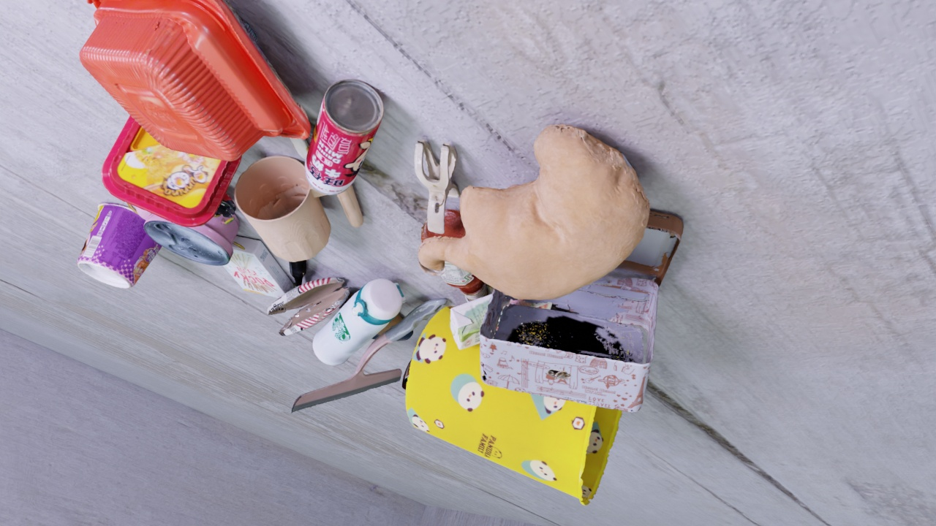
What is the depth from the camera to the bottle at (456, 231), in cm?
79.9
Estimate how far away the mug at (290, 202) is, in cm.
76.7
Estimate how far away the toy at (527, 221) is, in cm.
60.6
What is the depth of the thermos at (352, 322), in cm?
99.4
